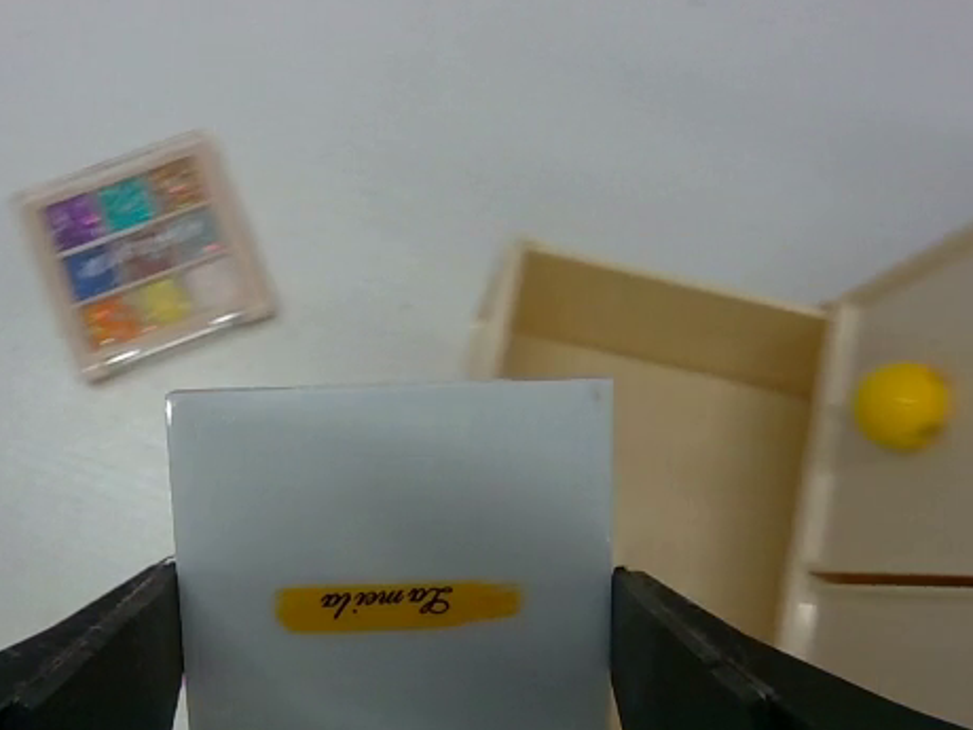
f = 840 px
1. Seen from the wrist camera, is moving the colourful palette at x=144, y=252 toward the white card at x=396, y=475 a move to the right or to the left? Format: JSON
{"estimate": "right"}
2. Tell me whether the colourful palette at x=144, y=252 has to head closer to the camera or farther from the camera to reach the yellow knob at x=900, y=405. Format: JSON
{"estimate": "closer"}
3. With the colourful palette at x=144, y=252 as the destination, does the white card at x=396, y=475 travel closer to the camera or farther from the camera? Format: JSON
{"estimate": "farther"}
4. one word, left or right: which side of the yellow knob at x=900, y=405 is the colourful palette at x=144, y=252 on in the picture? Format: JSON
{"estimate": "left"}
